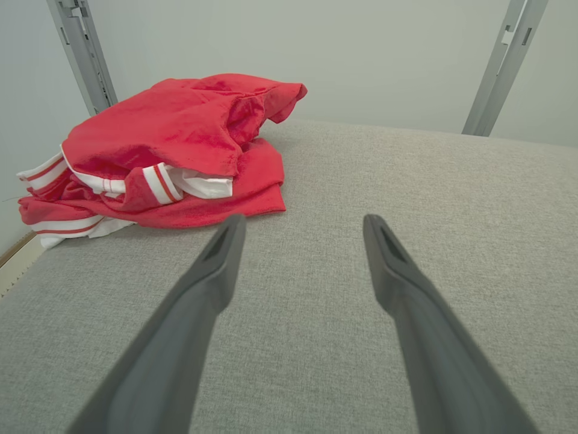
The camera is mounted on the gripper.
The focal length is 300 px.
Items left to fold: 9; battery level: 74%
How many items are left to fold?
9 items

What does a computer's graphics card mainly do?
Renders images for display

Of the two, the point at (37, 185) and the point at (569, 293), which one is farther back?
the point at (37, 185)

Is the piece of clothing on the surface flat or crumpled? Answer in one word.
Crumpled

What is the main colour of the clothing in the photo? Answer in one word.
Red

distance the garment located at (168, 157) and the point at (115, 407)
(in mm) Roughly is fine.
216mm

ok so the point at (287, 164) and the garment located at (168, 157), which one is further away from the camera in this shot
the point at (287, 164)

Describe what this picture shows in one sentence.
A bunched-up red garment with white striped trim lies on a grey fabric-like surface, with two grey gripper fingers in front and metal posts behind.

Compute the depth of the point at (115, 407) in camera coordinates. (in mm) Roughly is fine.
53mm

